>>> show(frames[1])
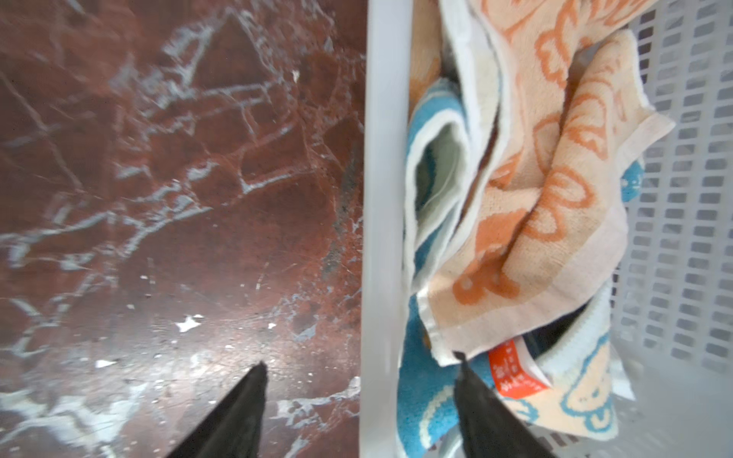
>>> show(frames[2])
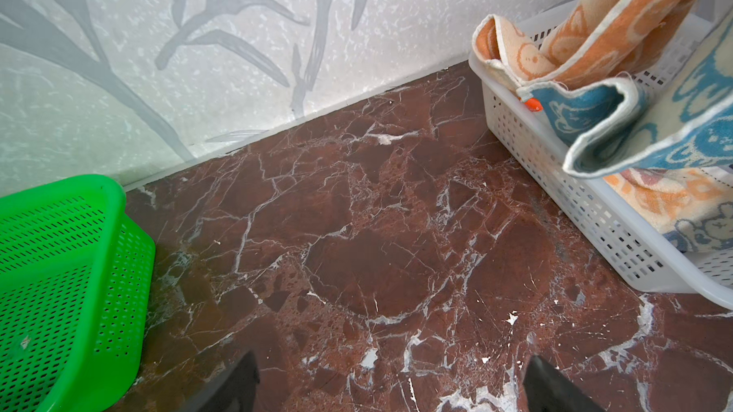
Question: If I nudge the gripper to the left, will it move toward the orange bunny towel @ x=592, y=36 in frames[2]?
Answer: No

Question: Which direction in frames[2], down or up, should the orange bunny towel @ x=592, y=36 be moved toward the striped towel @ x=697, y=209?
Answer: down

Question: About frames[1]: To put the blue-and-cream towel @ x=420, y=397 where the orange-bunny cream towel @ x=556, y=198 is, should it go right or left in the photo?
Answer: right

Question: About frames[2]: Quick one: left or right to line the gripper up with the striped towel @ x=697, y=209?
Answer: right

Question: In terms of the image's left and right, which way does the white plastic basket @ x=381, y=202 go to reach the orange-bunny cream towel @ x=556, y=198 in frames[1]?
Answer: right

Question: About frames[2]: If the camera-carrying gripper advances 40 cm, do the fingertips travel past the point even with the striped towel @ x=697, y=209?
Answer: Yes

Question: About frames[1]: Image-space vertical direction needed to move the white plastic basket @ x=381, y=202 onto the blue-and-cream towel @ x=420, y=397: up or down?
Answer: down

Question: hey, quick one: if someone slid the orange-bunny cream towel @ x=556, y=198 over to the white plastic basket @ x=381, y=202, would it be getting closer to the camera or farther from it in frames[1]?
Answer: closer

